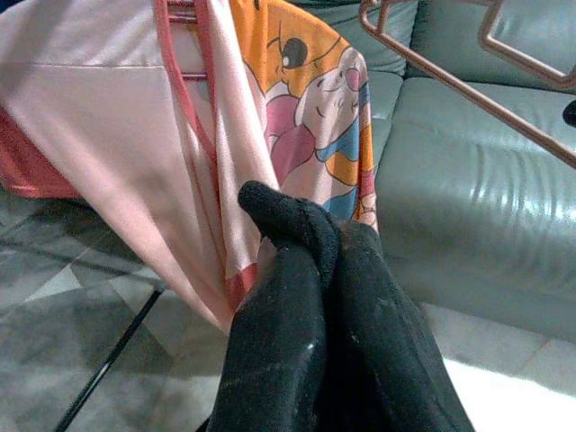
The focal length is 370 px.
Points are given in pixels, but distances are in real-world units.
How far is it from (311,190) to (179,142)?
0.17 m

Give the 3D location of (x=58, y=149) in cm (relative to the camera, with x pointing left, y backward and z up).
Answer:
(20.9, -32.7, 5.8)

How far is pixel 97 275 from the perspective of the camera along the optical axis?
939 mm

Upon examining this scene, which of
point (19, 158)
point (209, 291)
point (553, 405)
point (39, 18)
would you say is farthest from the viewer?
point (553, 405)

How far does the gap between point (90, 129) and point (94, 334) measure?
68.9 cm

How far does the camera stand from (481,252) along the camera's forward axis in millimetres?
576

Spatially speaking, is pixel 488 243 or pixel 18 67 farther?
pixel 488 243

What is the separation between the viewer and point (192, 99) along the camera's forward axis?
13.25 inches

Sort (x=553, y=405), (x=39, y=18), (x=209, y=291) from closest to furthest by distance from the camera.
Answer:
(x=39, y=18) < (x=209, y=291) < (x=553, y=405)

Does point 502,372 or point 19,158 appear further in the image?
point 502,372

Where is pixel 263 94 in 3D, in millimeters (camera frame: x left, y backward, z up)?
(28, -358, 117)

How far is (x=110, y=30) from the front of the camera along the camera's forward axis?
288mm

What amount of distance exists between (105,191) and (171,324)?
1.874 feet

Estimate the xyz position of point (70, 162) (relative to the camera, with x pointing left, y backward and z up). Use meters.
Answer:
(0.202, -0.335, 0.048)

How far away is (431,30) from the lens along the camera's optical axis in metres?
0.88

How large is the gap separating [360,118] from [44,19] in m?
0.30

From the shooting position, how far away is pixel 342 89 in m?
0.39

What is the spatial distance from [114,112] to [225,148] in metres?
0.10

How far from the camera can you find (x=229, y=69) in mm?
320

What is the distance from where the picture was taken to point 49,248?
39.19 inches

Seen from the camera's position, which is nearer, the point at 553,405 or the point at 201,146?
the point at 201,146

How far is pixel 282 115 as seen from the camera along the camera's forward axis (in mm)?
383

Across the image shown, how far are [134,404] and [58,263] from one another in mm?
456
